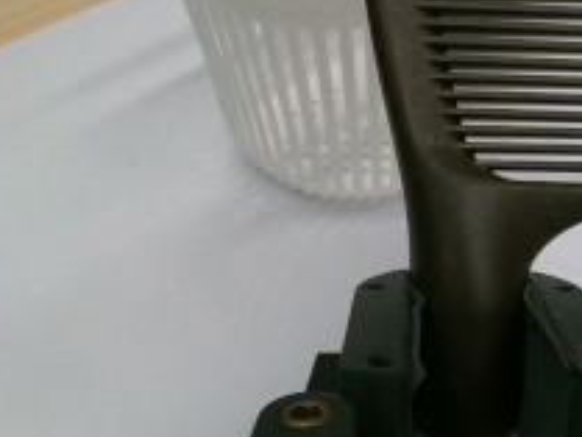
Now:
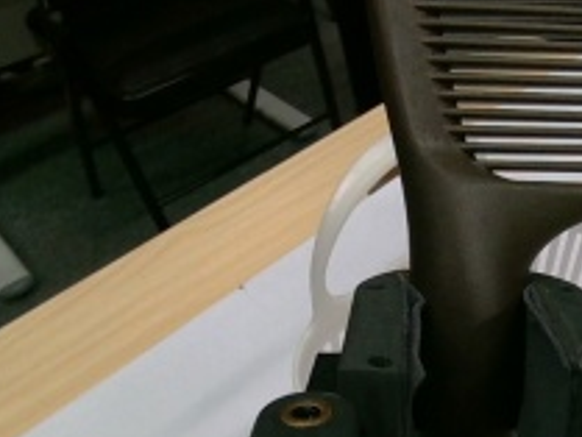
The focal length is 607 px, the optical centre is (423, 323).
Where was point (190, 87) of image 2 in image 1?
out of view
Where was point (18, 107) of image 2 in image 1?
out of view
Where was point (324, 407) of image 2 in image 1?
on the gripper
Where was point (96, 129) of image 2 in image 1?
out of view
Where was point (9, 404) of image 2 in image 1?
out of view
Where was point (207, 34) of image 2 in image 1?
out of view
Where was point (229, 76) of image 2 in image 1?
out of view
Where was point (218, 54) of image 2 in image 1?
out of view
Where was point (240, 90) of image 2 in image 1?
out of view
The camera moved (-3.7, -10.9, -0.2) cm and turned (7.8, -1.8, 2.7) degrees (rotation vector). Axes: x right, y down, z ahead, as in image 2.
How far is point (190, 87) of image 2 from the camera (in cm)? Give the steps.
In image 1: out of view, so can't triangulate
Depth ≈ 98.3 cm
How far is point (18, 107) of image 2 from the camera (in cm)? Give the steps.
In image 1: out of view, so can't triangulate
Depth ≈ 164.3 cm
